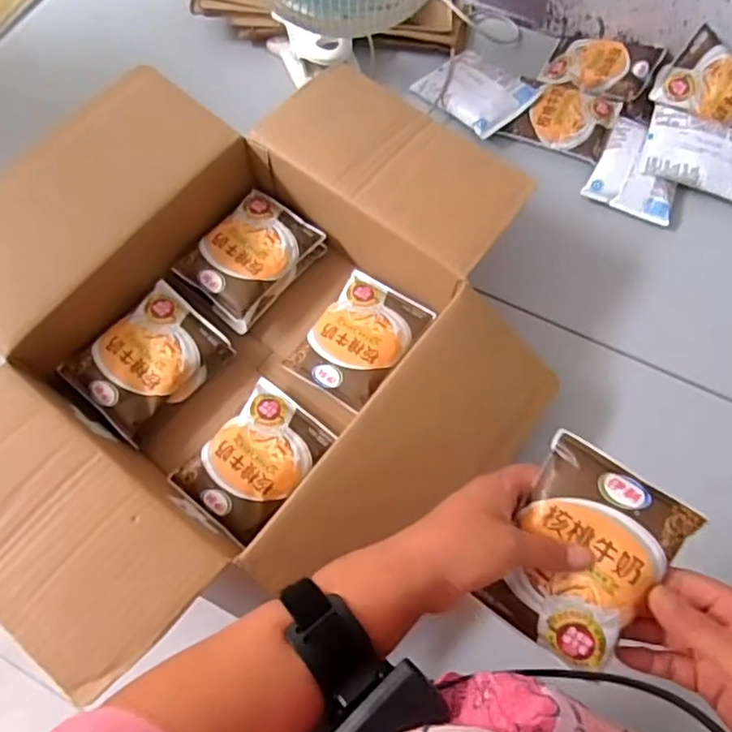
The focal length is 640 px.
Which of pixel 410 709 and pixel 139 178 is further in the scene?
pixel 139 178

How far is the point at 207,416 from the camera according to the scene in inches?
25.27

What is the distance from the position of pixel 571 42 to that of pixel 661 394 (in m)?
0.486

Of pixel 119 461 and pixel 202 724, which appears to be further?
pixel 119 461

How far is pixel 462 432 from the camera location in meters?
0.555

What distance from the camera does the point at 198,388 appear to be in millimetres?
636

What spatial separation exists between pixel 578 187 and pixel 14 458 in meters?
0.632

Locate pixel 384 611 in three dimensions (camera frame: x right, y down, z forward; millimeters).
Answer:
(10, 137, 356)

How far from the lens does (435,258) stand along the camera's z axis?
57.9 cm

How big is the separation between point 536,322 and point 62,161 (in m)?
0.485

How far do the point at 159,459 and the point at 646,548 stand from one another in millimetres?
440

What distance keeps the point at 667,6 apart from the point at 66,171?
689 mm

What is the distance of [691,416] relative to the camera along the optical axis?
0.606 meters

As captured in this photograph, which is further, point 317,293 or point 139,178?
point 317,293

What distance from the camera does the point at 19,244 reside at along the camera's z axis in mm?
575

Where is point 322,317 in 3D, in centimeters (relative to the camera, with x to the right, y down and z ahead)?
(-4.4, -4.9, 64.7)

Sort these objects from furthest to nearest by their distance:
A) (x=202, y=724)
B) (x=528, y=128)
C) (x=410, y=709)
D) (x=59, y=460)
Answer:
(x=528, y=128) > (x=59, y=460) > (x=410, y=709) > (x=202, y=724)

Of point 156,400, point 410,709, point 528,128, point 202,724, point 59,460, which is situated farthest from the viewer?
point 528,128

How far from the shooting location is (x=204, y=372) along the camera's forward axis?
24.94 inches

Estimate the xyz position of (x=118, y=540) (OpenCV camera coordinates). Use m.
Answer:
(-0.188, 0.132, 0.485)

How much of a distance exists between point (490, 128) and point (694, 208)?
0.815 ft

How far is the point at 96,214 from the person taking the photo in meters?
0.595

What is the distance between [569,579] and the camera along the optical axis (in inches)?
15.86
